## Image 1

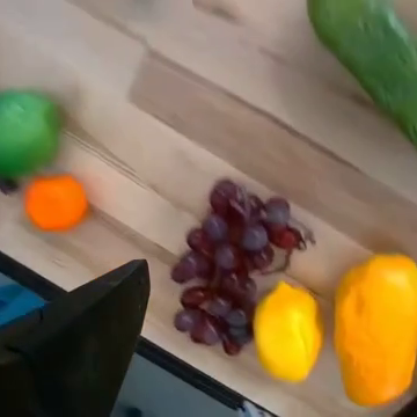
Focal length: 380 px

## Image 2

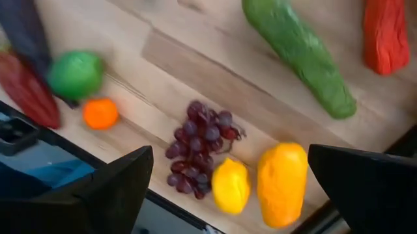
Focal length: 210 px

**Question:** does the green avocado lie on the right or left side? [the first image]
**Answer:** left

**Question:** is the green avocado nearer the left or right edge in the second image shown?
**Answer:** left

